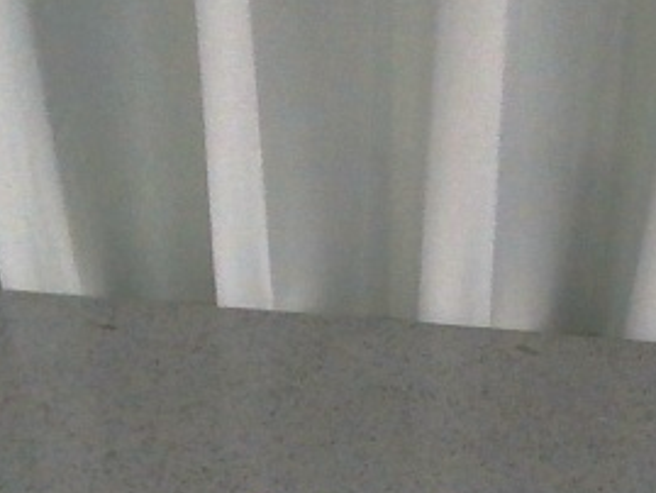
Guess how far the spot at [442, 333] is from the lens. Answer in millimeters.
666 millimeters
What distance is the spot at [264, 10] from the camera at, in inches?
23.4 inches
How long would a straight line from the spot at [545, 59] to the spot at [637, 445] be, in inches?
9.1 inches
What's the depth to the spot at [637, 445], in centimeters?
54.0 centimeters
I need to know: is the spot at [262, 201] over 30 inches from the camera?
no
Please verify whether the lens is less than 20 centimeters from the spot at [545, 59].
no
